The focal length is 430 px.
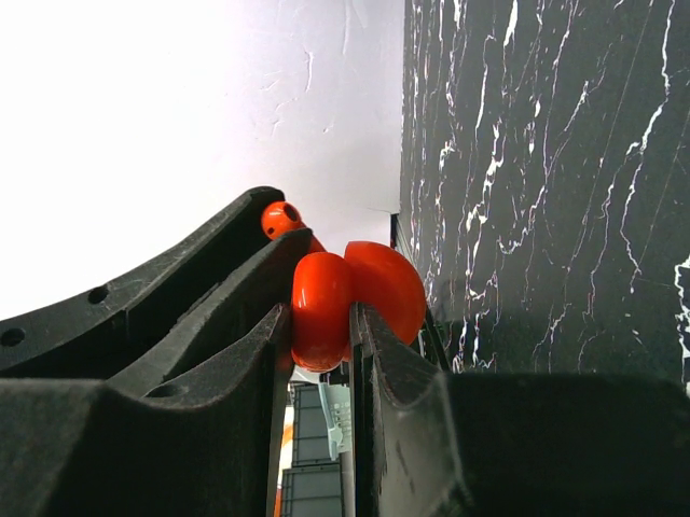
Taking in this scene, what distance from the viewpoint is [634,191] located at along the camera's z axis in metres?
0.171

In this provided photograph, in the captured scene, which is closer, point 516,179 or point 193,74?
point 516,179

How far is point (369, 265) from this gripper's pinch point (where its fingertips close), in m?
0.023

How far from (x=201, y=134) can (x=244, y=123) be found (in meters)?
0.075

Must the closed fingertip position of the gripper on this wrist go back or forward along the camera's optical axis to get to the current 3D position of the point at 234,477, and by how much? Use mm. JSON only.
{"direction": "back", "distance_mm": 86}

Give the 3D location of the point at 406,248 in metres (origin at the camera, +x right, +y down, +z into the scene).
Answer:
(0.104, -0.024, 0.724)

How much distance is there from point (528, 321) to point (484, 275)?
0.082 meters

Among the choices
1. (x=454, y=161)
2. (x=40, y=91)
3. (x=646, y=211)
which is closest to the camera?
(x=646, y=211)

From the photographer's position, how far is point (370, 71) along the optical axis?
65.7 centimetres

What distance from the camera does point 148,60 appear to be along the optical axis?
63.5cm

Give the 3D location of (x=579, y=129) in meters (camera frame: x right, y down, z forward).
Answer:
(0.114, -0.065, 0.205)

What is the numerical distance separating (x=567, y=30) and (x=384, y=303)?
0.173 m

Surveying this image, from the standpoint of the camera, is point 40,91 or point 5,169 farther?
point 5,169

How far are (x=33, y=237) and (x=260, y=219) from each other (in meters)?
0.831

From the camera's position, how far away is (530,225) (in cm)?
26.2

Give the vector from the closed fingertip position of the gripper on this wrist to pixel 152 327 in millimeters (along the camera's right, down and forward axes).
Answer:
(-70, 10, 20)

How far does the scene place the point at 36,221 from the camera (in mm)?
764

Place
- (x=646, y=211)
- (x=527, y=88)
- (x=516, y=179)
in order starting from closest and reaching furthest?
1. (x=646, y=211)
2. (x=527, y=88)
3. (x=516, y=179)

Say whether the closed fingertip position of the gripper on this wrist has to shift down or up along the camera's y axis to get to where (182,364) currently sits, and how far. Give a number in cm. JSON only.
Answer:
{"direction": "down", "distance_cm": 1.8}

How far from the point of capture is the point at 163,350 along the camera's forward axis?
0.146 m

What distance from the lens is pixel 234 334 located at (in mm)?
158

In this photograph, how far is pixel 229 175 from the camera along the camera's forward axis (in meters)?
0.745

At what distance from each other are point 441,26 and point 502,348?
0.319 meters

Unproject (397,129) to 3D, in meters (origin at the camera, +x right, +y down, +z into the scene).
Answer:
(0.086, -0.222, 0.708)

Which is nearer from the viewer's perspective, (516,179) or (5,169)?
(516,179)

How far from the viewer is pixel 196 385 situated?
2.94 inches
